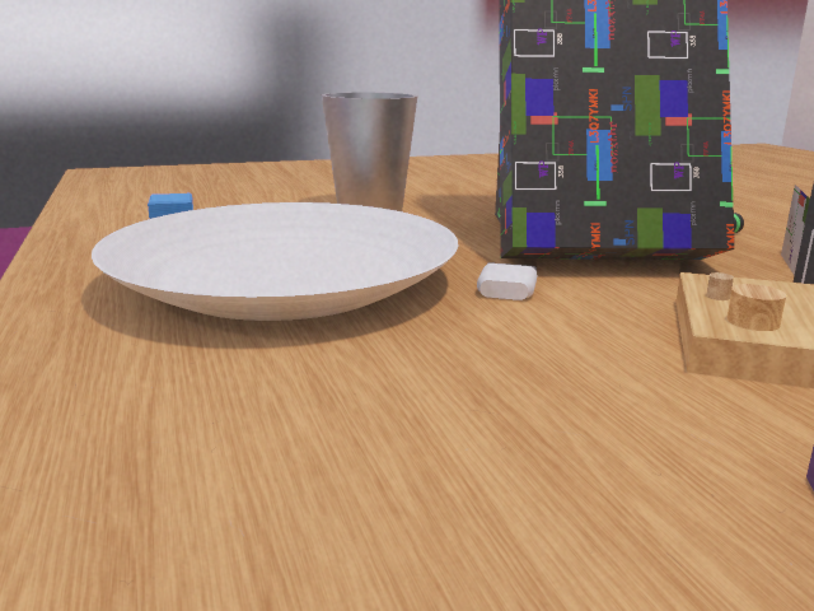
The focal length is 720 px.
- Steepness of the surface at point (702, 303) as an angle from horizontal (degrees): 1 deg
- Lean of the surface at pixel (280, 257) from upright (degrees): 90 deg
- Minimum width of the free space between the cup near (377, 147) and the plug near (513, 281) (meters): 0.16 m
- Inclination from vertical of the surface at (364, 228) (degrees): 56 deg
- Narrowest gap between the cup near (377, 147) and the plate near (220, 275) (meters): 0.06 m
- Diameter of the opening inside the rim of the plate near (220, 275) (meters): 0.19 m
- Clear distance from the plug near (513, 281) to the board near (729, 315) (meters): 0.07 m
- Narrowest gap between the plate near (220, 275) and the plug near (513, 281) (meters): 0.02 m
